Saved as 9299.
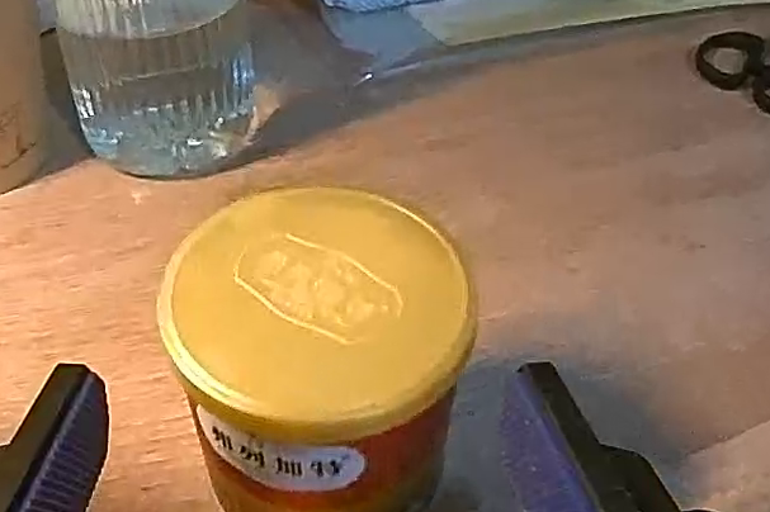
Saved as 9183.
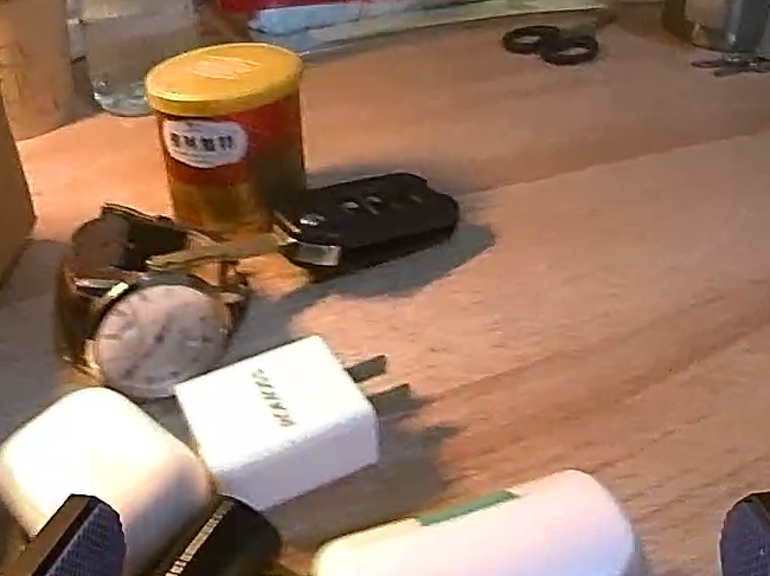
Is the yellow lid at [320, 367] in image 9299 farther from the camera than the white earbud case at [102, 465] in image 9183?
no
